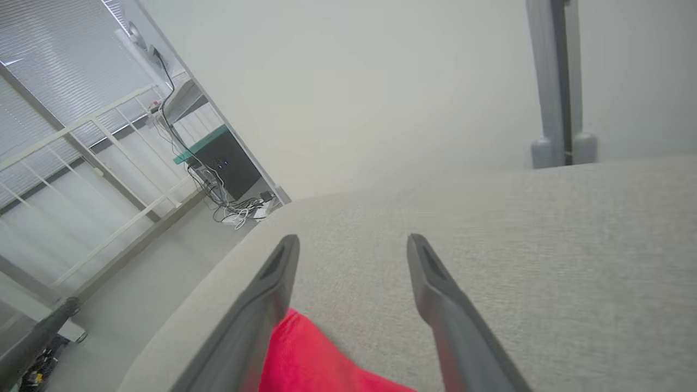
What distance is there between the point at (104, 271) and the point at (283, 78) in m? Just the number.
2.47
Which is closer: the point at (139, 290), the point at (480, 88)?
point at (480, 88)
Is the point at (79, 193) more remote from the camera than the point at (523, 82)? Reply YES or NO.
YES
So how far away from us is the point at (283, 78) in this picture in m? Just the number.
0.77
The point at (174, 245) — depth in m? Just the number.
2.11
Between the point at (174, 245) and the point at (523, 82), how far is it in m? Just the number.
2.39
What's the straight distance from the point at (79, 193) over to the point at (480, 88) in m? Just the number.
2.84
